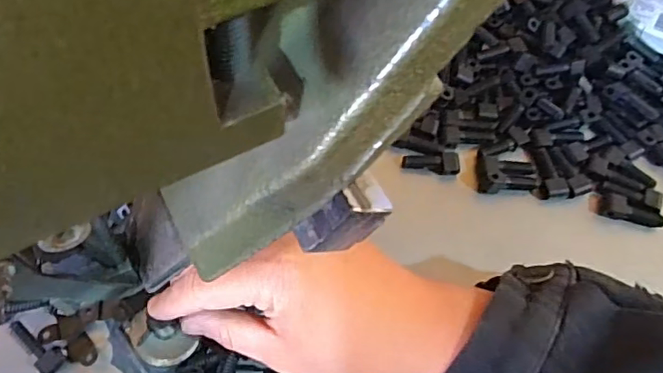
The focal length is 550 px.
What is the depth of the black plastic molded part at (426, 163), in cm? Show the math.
Edges: (400, 165), (460, 163)
Actual size: about 4.0 cm
Size in pixels = sqrt((460 - 400)^2 + (165 - 163)^2) = 60 px
Depth = focal length * actual size / size in pixels = 550 * 4.0 / 60 = 36.7 cm
